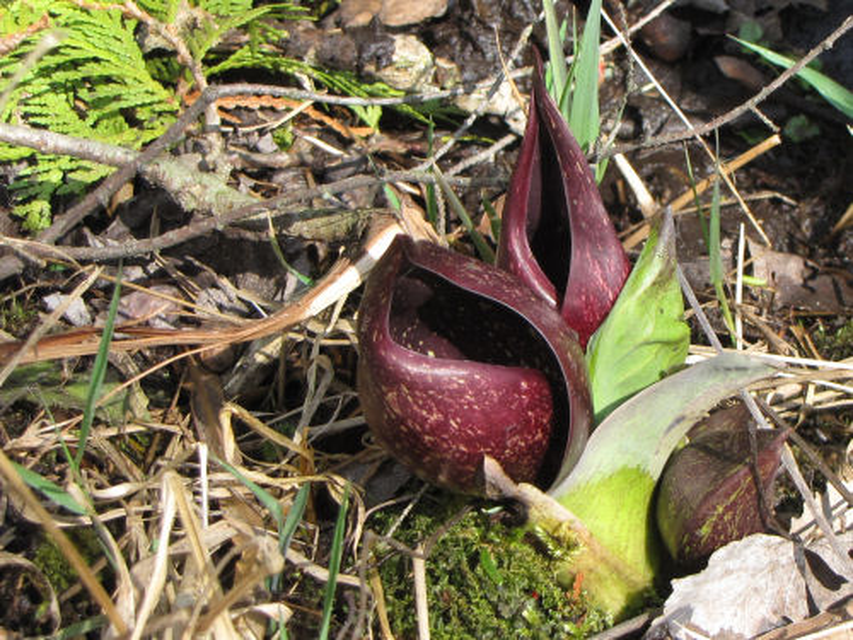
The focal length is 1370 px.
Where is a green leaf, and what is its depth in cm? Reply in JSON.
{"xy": [638, 470], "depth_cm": 48.4}
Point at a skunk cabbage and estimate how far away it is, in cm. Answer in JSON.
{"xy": [562, 221], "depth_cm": 51.0}
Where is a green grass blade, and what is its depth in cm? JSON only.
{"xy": [98, 372], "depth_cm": 45.1}
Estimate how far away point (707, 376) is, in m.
0.457
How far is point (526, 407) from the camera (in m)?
0.456
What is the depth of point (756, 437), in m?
0.476
